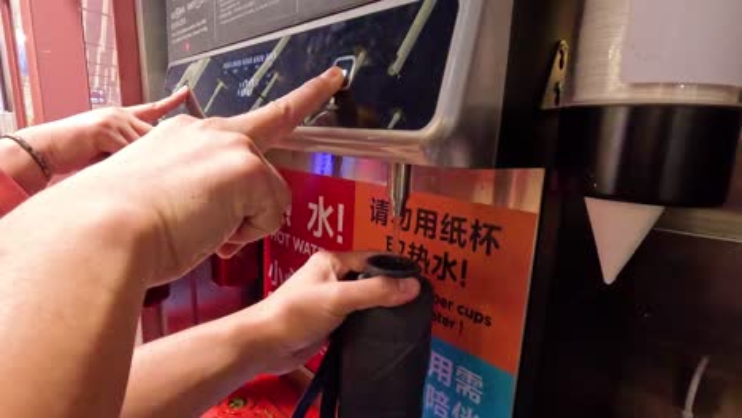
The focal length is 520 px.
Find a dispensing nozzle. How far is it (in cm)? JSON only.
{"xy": [398, 187], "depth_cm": 40.5}
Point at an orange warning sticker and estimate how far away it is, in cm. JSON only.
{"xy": [460, 265], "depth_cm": 47.9}
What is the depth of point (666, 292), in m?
0.427
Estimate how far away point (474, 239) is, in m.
0.463
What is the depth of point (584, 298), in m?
0.409
